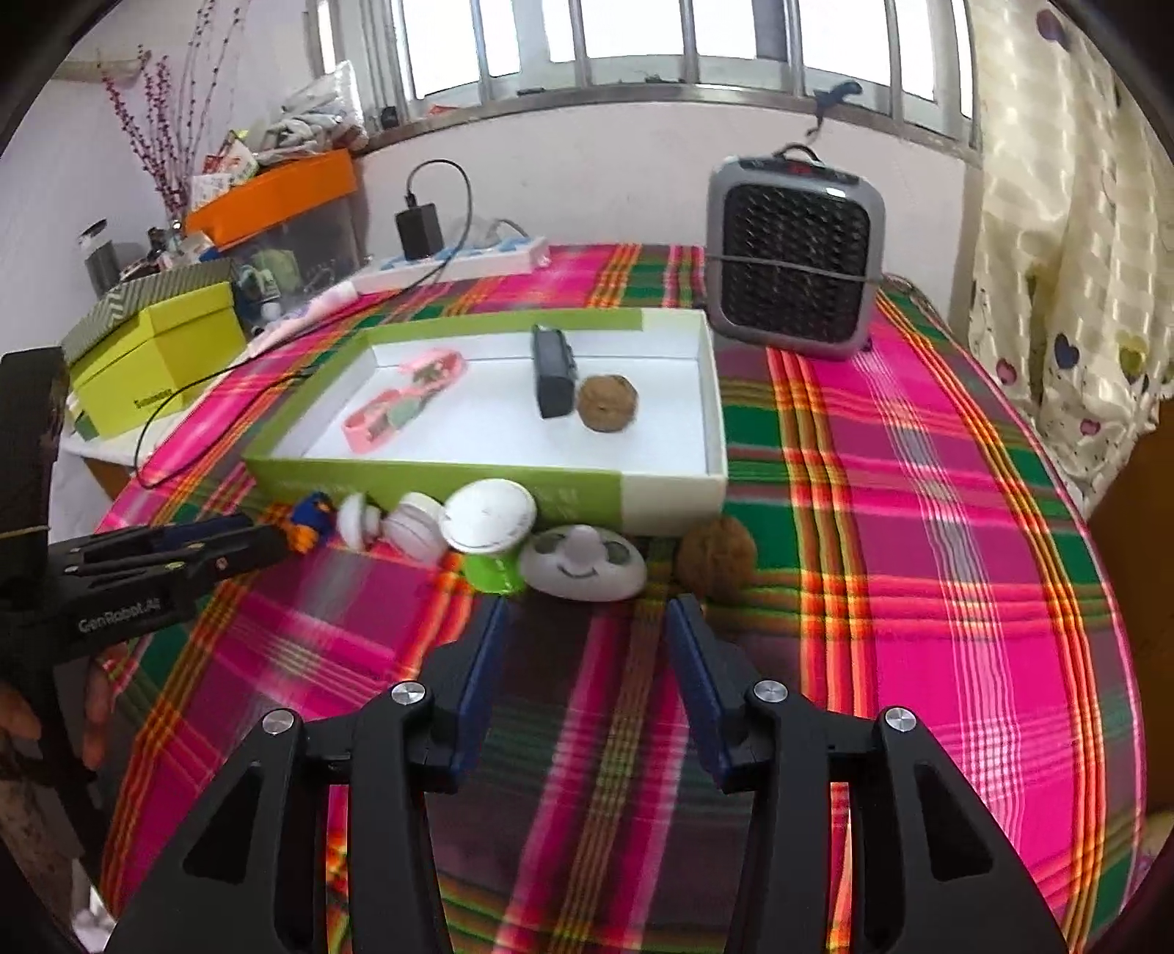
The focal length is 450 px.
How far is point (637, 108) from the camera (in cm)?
41.4
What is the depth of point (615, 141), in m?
0.454
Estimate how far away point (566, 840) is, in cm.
10.3
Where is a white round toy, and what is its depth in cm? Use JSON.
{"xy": [588, 564], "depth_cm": 14.8}
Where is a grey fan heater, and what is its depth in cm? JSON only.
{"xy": [797, 230], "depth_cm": 21.6}
